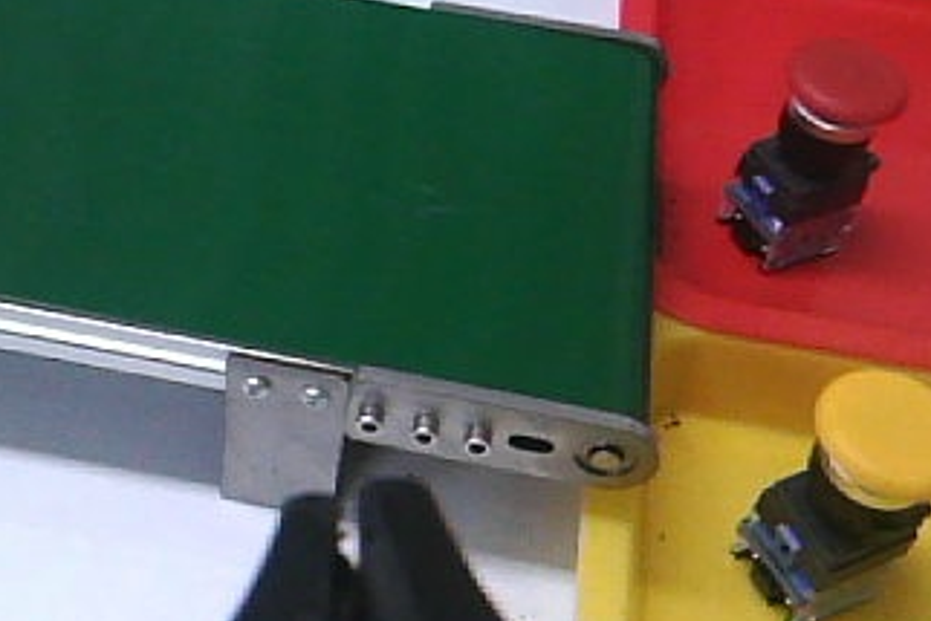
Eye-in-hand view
Q1. Is the red button located at column 845, row 79 thinner than 50 millimetres in width? Return a boolean.
A1. True

Q2. On screen, must the yellow button located at column 894, row 440 move down or up to reach the red button located at column 845, row 79?
A2. Up

